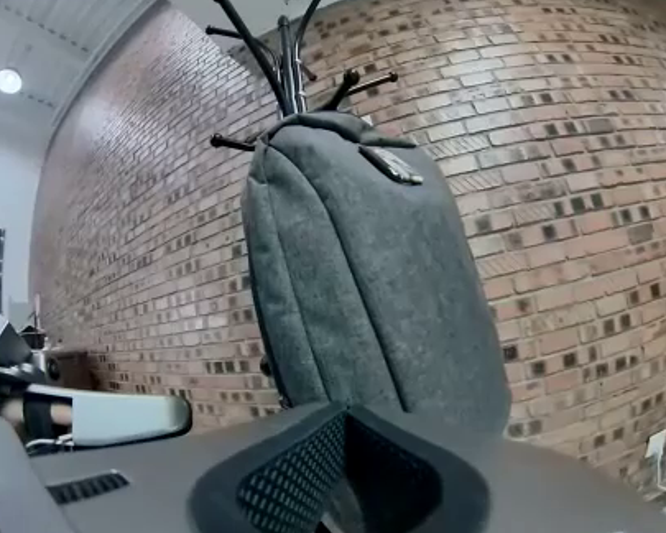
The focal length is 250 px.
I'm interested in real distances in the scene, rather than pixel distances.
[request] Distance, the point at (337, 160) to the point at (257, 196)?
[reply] 6.6 cm
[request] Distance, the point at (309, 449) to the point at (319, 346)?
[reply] 7.2 cm
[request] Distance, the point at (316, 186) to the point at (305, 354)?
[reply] 11.2 cm
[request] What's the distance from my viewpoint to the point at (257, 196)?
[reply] 17.4 cm
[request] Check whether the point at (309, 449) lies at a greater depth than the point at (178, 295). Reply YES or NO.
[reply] NO
